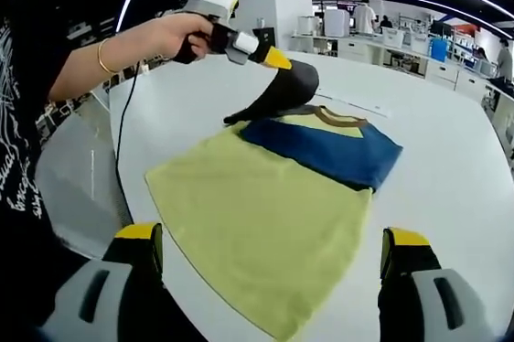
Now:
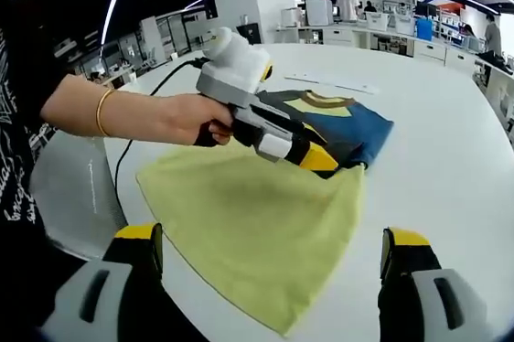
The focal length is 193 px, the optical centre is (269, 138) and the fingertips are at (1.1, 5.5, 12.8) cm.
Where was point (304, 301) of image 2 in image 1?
[305, 313]
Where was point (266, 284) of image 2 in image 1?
[269, 294]
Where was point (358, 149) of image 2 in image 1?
[367, 172]
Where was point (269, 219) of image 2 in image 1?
[276, 231]
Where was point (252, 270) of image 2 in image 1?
[257, 279]
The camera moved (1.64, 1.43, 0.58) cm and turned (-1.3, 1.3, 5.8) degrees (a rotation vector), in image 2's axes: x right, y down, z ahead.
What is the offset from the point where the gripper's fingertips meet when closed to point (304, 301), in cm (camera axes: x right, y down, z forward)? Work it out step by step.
Match in image 1: (305, 313)
Lens distortion: too large to triangulate
Estimated depth ~ 13.1 cm
Right of the camera ~ 3.2 cm
Down from the camera ~ 15.3 cm
From the fingertips = (right, down, depth) - fingertips = (3.2, 15.3, 13.1) - (1.1, 5.5, 12.8) = (2.1, 9.8, 0.3) cm
Is that point where the fingertips would close? no
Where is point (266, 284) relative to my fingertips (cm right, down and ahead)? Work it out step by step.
Match in image 1: (269, 294)
Lens distortion: too large to triangulate
Estimated depth ~ 15.1 cm
Right of the camera ~ -0.3 cm
Down from the camera ~ 14.5 cm
From the fingertips = (right, down, depth) - fingertips = (-0.3, 14.5, 15.1) - (1.1, 5.5, 12.8) = (-1.4, 9.0, 2.3) cm
Is that point where the fingertips would close? no
